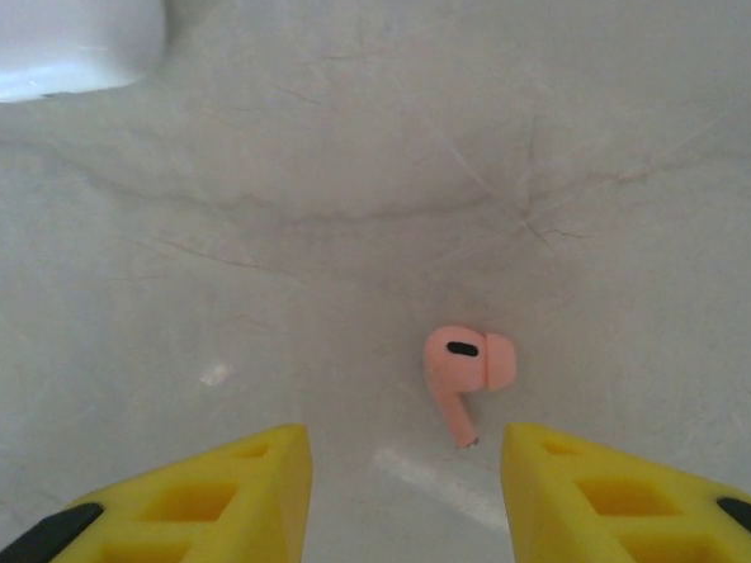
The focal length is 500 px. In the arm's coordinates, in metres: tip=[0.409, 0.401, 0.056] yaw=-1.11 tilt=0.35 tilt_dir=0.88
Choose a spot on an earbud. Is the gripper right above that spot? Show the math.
Earbud: at (466, 360)
Going straight down, the gripper lands at: (423, 382)
Offset right in the image ≈ 0.011 m
Offset up in the image ≈ 0.009 m
Image right, in the arm's axes = (cos(yaw), sin(yaw)) = (cos(-1.11), sin(-1.11)) = (0.445, -0.896)
Image up, in the arm's axes = (-sin(yaw), cos(yaw)) = (0.896, 0.445)
Move = offset right · image right + offset up · image up = 0.011 · (0.445, -0.896) + 0.009 · (0.896, 0.445) = (0.013, -0.006) m
New position = tip + move = (0.409, 0.401) + (0.013, -0.006) = (0.422, 0.395) m
Distance to move = √(0.013² + (-0.006)²) = 0.014 m
Lined up (within 0.02 m)? 0.014 < 0.02, so yes
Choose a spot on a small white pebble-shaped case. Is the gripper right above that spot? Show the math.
Small white pebble-shaped case: at (79, 18)
Going straight down, the gripper lands at: (423, 382)
Offset right in the image ≈ -0.072 m
Offset up in the image ≈ 0.086 m
Image right, in the arm's axes = (cos(yaw), sin(yaw)) = (cos(-1.11), sin(-1.11)) = (0.445, -0.896)
Image up, in the arm's axes = (-sin(yaw), cos(yaw)) = (0.896, 0.445)
Move = offset right · image right + offset up · image up = -0.072 · (0.445, -0.896) + 0.086 · (0.896, 0.445) = (0.045, 0.103) m
New position = tip + move = (0.409, 0.401) + (0.045, 0.103) = (0.454, 0.504) m
Distance to move = √(0.045² + 0.103²) = 0.112 m
Lined up (within 0.02 m)? 0.112 ≥ 0.02, so no
